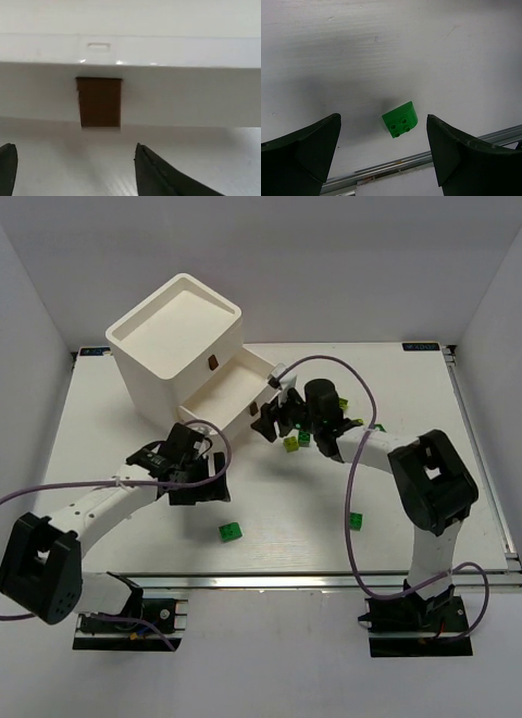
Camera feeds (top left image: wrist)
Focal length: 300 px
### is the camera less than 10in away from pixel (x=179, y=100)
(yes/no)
yes

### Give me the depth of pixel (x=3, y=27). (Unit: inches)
7.9in

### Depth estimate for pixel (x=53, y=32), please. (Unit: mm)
199mm

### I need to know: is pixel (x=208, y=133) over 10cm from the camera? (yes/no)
yes

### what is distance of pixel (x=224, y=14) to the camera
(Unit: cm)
20.8cm

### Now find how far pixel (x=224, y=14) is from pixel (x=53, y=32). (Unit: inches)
4.5in

